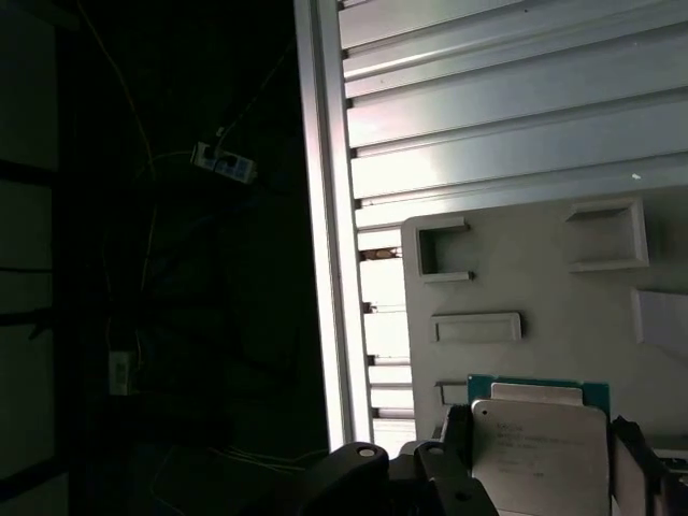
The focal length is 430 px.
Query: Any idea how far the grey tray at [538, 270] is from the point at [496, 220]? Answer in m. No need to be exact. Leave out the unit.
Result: 0.04
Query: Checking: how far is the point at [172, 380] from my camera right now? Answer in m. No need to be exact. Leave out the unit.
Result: 1.26
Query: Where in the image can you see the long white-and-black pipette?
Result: not in the image
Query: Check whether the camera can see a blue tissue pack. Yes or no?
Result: no
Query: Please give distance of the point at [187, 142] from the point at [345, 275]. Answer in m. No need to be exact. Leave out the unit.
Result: 1.12
